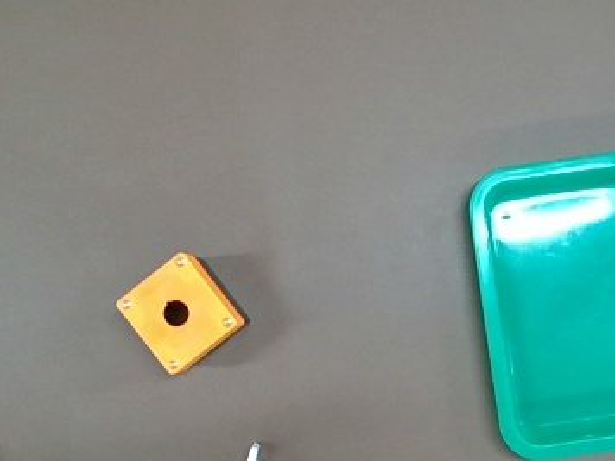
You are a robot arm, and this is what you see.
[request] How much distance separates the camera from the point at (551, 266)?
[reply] Its depth is about 59.9 cm.
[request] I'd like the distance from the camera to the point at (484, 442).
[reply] Maybe 58.9 cm.
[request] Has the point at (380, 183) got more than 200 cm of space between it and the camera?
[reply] no
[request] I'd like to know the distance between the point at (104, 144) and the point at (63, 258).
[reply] About 11.3 cm.
